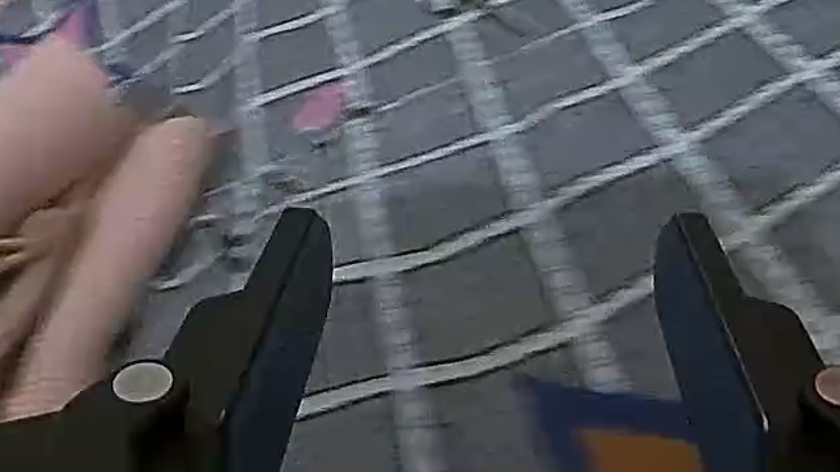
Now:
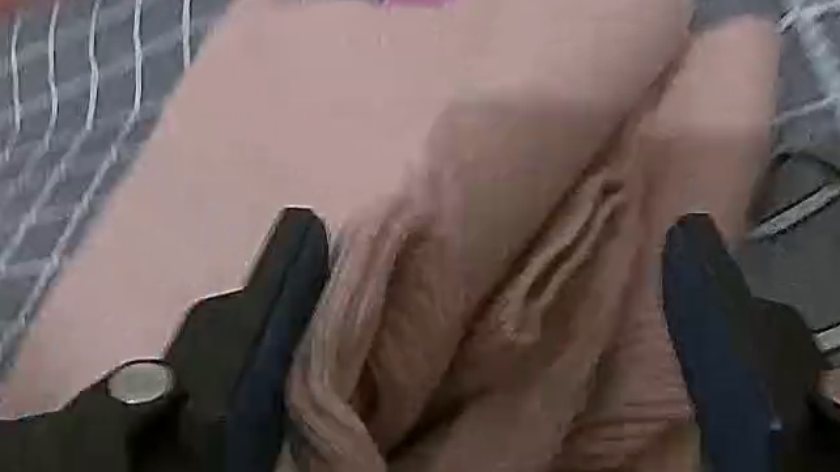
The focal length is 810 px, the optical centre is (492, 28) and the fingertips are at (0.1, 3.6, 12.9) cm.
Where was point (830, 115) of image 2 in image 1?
[231, 192]
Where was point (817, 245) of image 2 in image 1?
[189, 295]
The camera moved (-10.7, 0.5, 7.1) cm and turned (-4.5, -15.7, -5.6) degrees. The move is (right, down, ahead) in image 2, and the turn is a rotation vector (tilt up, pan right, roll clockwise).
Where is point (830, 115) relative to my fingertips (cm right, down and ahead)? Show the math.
In image 1: (231, 192)
Lens distortion: too large to triangulate
Depth ≈ 20.3 cm
Right of the camera ≈ 9.0 cm
Down from the camera ≈ 2.4 cm
Offset = (right, down, depth) - fingertips = (9.0, 2.4, 20.3) - (0.1, 3.6, 12.9) = (8.9, -1.2, 7.4) cm
If I closed now, would that point be between the fingertips? no
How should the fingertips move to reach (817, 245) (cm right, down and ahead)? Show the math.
In image 1: (189, 295)
Lens distortion: too large to triangulate
Depth ≈ 17.0 cm
Right of the camera ≈ 7.4 cm
Down from the camera ≈ 5.0 cm
Offset = (right, down, depth) - fingertips = (7.4, 5.0, 17.0) - (0.1, 3.6, 12.9) = (7.3, 1.4, 4.1) cm
If I closed now, would that point be between the fingertips? no
